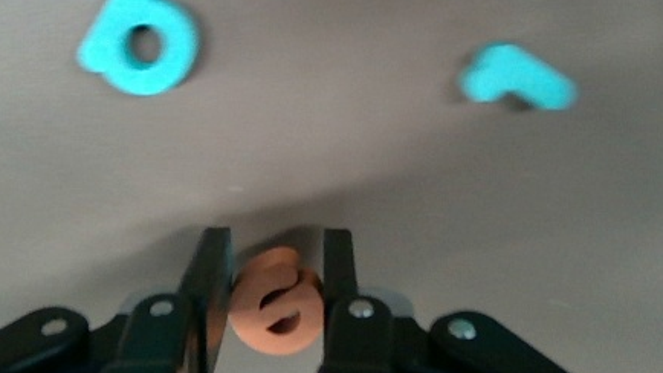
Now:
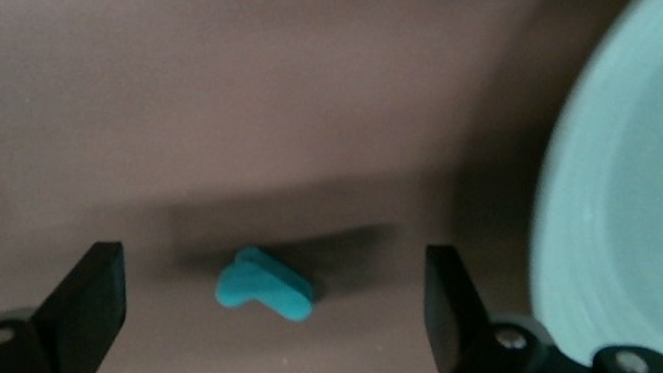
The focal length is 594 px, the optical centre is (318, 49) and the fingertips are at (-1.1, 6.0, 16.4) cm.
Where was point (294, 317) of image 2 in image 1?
[556, 106]
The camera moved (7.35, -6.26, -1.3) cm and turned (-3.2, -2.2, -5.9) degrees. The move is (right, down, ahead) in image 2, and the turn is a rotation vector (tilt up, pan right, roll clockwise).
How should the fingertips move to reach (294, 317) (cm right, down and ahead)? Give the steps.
Same point in image 1: (556, 106)
Lens distortion: small
Corrected for the turn = (556, 106) rotated by (3.2, 2.2, 5.9) degrees = (576, 99)
Shift in x = 576 - 294 = 282 px
Pixels from centre = 576 - 318 = 258 px
Depth = (focal length · move right - pixels from centre · move ahead) / shift = (594 · 7.35 - 258 · (-1.3)) / 282 = (4365.9 - (-335.4)) / 282 = 4701.3 / 282 = 16.7 cm
Right of the camera = (x - centre x) · depth / focal length = (294 - 318) · 16.7 / 594 = -0.7 cm
Down from the camera = (y - centre y) · depth / focal length = (317 - 49) · 16.7 / 594 = 7.5 cm
From the fingertips = (right, down, depth) - fingertips = (-0.7, 7.5, 16.7) - (-1.1, 6.0, 16.4) = (0.4, 1.5, 0.3) cm
Between the fingers? maybe
